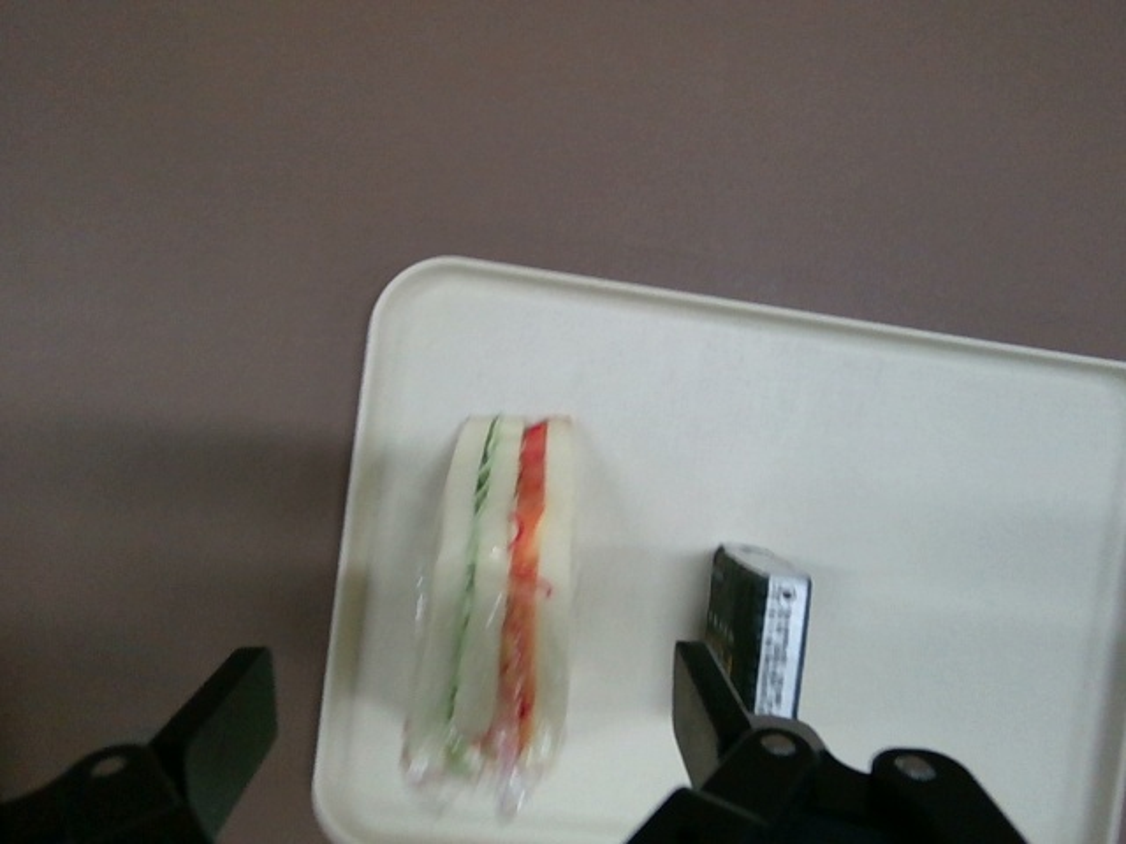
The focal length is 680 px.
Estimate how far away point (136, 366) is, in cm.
29.6
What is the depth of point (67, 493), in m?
0.296
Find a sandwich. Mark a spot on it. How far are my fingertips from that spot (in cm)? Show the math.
Where the fingertips would meet: at (517, 649), depth ≈ 16.3 cm
Sandwich: at (495, 607), depth ≈ 23.5 cm
Ahead = object depth - fingertip depth = 23.5 - 16.3 = 7.2 cm
Right of the fingertips ≈ -1.3 cm
Down from the fingertips ≈ 0.8 cm
Total distance = √(ahead² + right² + down²) = √(7.2² + (-1.3)² + 0.8²) = 7.4 cm
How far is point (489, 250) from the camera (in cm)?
30.5
